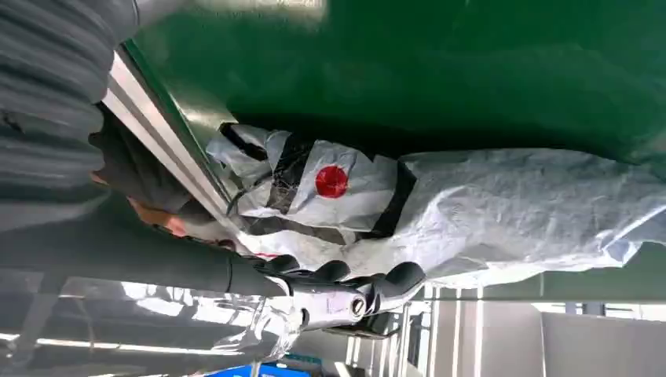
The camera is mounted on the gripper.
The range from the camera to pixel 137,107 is twenty-three centimetres.
